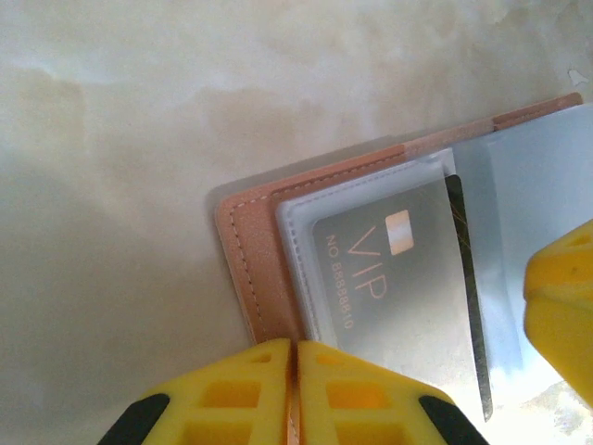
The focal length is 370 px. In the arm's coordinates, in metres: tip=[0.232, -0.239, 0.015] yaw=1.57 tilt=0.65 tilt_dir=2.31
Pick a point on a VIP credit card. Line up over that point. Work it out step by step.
VIP credit card: at (398, 297)
Spot straight below the gripper: (286, 353)
Offset right in the image ≈ 0.030 m
Offset up in the image ≈ 0.014 m
Image right, in the arm's axes = (cos(yaw), sin(yaw)) = (cos(1.57), sin(1.57)) = (0.001, 1.000)
Image up, in the arm's axes = (-sin(yaw), cos(yaw)) = (-1.000, 0.001)
Move = offset right · image right + offset up · image up = 0.030 · (0.001, 1.000) + 0.014 · (-1.000, 0.001) = (-0.014, 0.030) m
Target = tip + move = (0.232, -0.239) + (-0.014, 0.030) = (0.218, -0.209) m
Length of the move = √((-0.014)² + 0.030²) = 0.033 m
Lined up before moving (within 0.02 m)? 0.033 ≥ 0.02, so no
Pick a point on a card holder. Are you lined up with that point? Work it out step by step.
Card holder: at (255, 269)
Spot straight below the gripper: (286, 353)
Offset right in the image ≈ -0.010 m
Offset up in the image ≈ 0.023 m
Image right, in the arm's axes = (cos(yaw), sin(yaw)) = (cos(1.57), sin(1.57)) = (0.001, 1.000)
Image up, in the arm's axes = (-sin(yaw), cos(yaw)) = (-1.000, 0.001)
Move = offset right · image right + offset up · image up = -0.010 · (0.001, 1.000) + 0.023 · (-1.000, 0.001) = (-0.023, -0.010) m
Target = tip + move = (0.232, -0.239) + (-0.023, -0.010) = (0.209, -0.249) m
Length of the move = √((-0.023)² + (-0.010)²) = 0.025 m
Lined up (within 0.02 m)? 0.025 ≥ 0.02, so no
